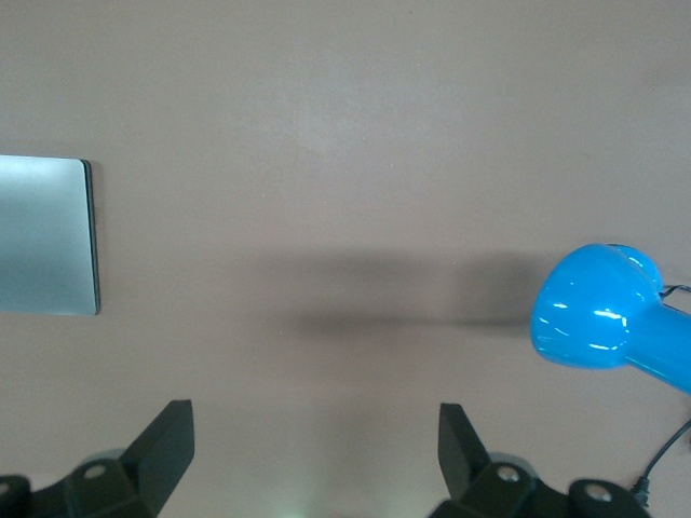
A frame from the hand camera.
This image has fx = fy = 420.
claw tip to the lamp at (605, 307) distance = 0.271 metres
